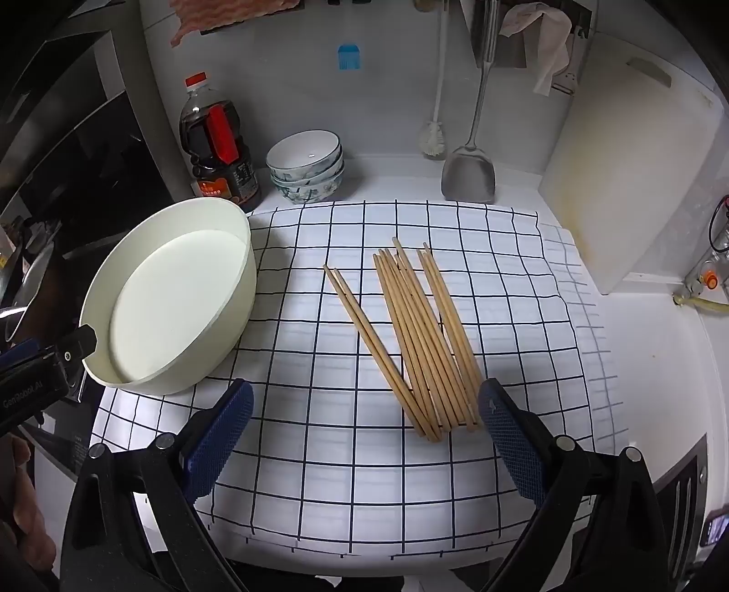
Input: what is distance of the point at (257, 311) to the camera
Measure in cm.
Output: 32.9cm
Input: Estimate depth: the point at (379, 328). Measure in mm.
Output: 315mm
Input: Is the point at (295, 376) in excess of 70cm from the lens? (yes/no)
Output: No
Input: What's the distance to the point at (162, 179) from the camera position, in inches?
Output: 14.2in
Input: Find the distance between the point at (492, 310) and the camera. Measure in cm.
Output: 32.4cm
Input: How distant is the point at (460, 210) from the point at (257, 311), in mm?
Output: 322mm
